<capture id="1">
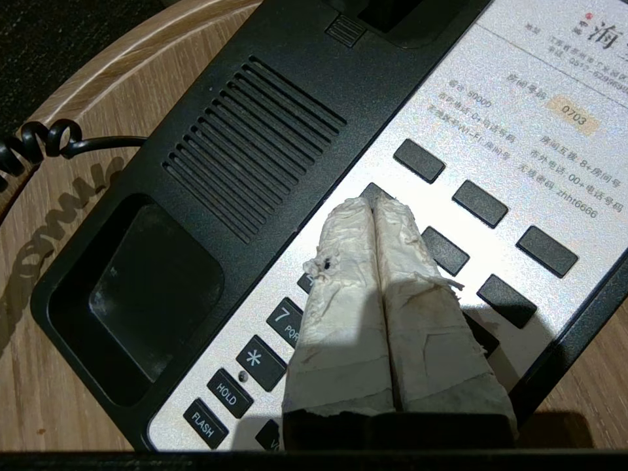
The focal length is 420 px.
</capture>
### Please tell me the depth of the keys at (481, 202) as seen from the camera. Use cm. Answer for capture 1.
12.1 cm

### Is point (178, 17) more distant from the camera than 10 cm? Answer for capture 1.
yes

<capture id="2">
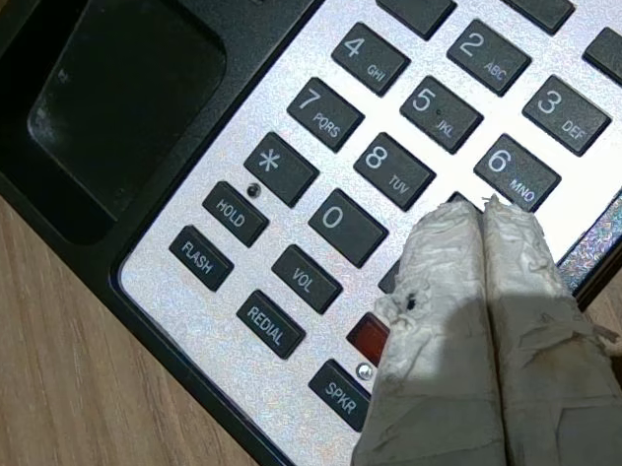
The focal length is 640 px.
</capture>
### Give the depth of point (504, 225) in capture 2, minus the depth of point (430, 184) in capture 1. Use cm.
-2.5 cm

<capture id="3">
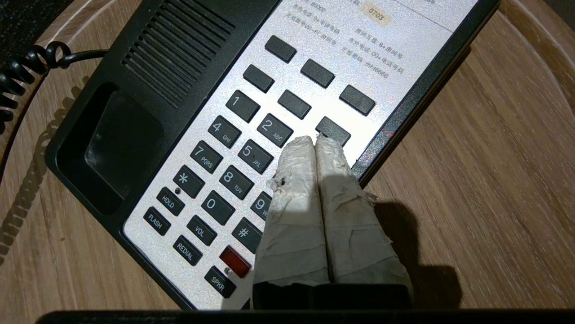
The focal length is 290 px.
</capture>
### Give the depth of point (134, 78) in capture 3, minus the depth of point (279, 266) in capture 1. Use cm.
2.2 cm

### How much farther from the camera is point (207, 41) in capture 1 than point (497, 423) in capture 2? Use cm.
15.5 cm

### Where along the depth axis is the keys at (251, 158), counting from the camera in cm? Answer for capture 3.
13.8 cm

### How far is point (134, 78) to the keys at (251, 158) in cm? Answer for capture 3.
8.3 cm

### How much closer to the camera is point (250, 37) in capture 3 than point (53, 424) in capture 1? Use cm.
3.4 cm

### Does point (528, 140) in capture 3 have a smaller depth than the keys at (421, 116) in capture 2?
no

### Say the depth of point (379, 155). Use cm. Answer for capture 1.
13.3 cm

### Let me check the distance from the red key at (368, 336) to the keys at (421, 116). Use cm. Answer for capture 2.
4.7 cm

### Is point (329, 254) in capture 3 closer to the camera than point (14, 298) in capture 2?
yes

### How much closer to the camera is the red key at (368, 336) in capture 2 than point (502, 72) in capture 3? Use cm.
3.3 cm

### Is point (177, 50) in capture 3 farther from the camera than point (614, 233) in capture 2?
yes

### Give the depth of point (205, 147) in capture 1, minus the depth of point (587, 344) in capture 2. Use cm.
7.0 cm

